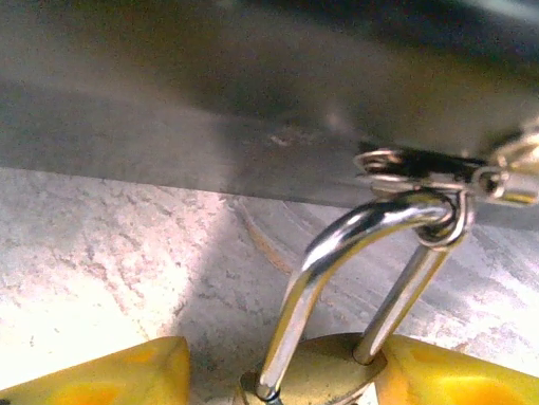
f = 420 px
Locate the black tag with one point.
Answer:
I don't see any black tag in this image.
